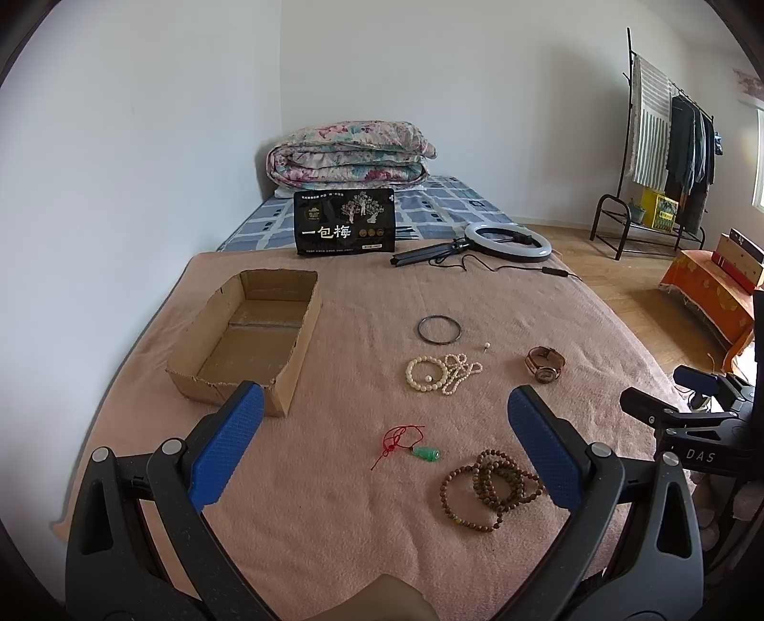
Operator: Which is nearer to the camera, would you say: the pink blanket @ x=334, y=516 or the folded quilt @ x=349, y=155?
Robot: The pink blanket
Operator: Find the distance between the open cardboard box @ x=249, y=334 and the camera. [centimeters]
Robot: 44.1 cm
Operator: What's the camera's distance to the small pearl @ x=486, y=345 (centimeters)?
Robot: 42.5 cm
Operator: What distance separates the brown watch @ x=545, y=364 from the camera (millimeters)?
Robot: 392 mm
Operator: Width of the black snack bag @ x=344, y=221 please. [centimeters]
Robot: 15.4 cm
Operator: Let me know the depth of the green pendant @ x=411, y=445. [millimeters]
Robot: 299 mm
